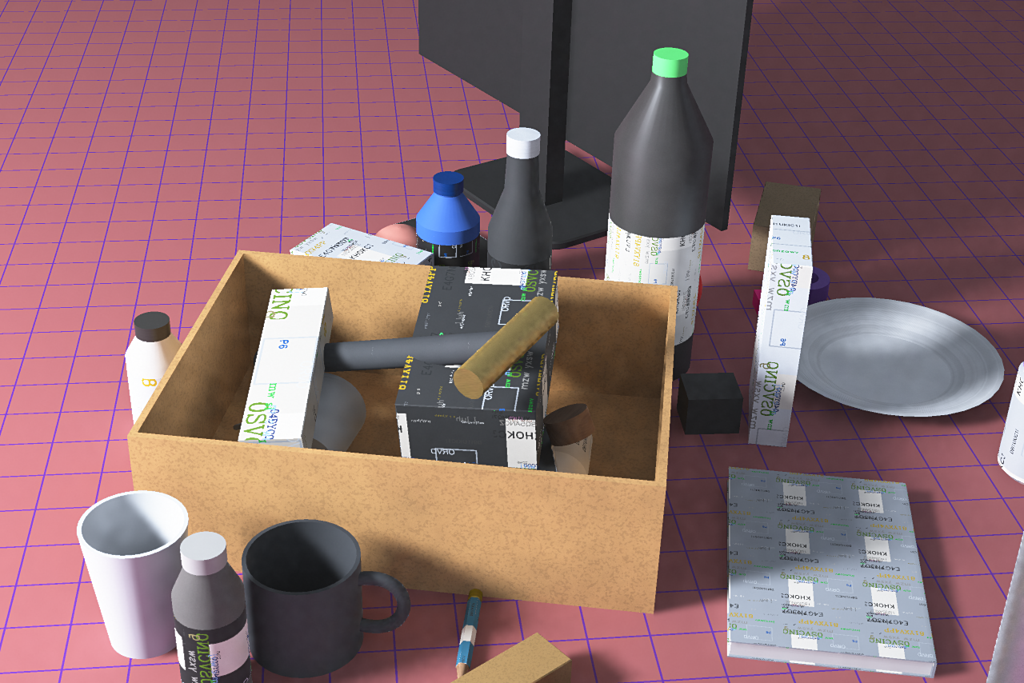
The camera is separated from the bottle at pixel (662, 193) by 1.31 metres.
From the lens, the block at pixel (710, 403) is about 1.33 metres away.
The surface at (476, 69) has a depth from the camera of 1.80 metres.
